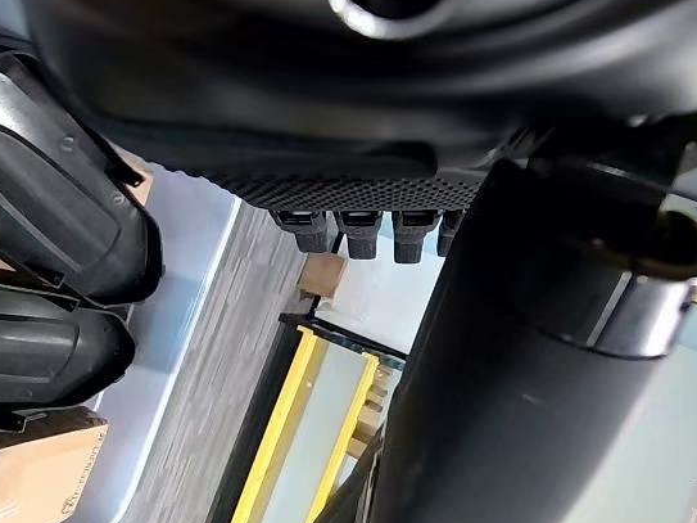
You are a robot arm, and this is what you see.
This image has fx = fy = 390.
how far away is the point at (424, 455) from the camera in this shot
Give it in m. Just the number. 0.062
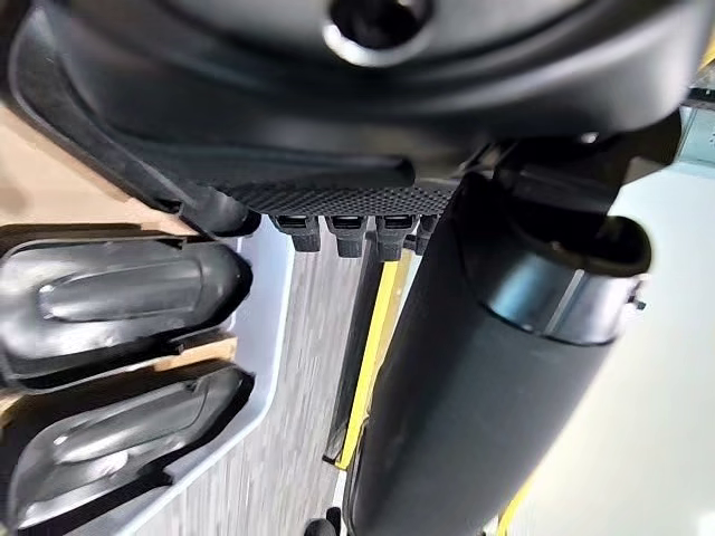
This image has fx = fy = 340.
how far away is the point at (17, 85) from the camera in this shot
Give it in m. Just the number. 0.217
